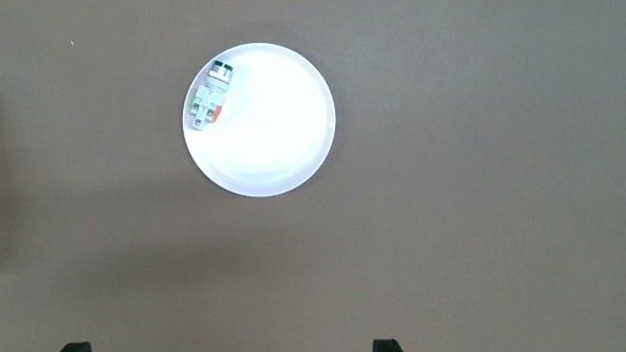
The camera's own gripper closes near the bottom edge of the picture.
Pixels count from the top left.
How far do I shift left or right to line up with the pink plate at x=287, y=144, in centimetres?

About 4.4 cm to the right.

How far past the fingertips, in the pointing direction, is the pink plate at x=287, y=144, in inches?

Approx. 17.0 in.

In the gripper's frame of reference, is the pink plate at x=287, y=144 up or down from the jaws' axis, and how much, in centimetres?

Move the gripper 5.1 cm up.

